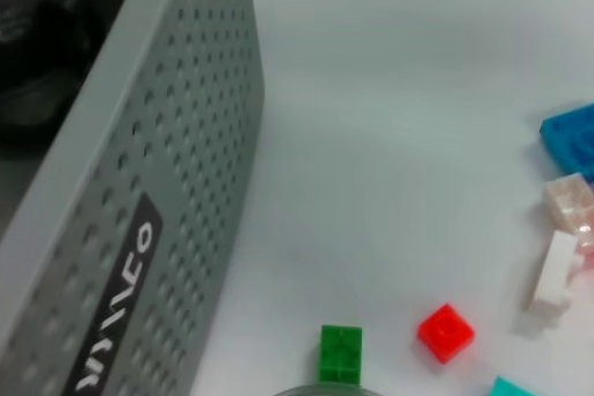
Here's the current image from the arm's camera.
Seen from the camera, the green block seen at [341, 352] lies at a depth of 10 inches.
